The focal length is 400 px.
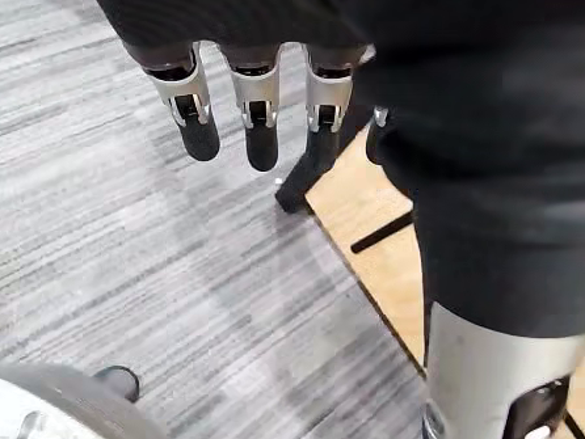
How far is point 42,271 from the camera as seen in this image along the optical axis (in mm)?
580

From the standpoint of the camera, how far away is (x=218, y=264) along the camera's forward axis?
0.655 meters

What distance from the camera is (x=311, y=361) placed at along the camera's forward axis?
63.8cm

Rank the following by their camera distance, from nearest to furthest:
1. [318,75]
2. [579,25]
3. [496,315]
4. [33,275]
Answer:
[579,25] < [496,315] < [318,75] < [33,275]

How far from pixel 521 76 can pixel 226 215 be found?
65.9 centimetres

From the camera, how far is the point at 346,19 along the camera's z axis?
0.068 meters

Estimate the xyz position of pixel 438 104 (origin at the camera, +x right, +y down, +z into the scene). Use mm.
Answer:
(21, -16, 57)

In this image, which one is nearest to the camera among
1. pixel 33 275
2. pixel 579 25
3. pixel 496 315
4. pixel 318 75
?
pixel 579 25

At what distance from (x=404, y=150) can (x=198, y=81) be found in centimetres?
10.5

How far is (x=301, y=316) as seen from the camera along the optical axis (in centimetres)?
66.3

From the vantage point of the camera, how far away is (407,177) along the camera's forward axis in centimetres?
7.1

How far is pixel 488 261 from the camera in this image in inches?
2.58

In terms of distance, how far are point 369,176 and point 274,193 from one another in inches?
8.62

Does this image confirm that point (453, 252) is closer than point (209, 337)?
Yes

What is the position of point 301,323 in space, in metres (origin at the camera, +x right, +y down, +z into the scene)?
(0.015, 0.177, 0.659)

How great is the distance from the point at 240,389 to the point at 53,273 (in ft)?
1.066

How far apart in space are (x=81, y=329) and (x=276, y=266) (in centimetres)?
30.8

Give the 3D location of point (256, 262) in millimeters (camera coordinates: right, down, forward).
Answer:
(-61, 75, 676)

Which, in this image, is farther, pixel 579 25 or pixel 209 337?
pixel 209 337

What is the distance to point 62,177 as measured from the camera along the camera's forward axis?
64.2cm

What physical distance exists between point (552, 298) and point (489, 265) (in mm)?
11

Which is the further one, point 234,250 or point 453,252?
point 234,250

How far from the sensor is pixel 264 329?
636mm
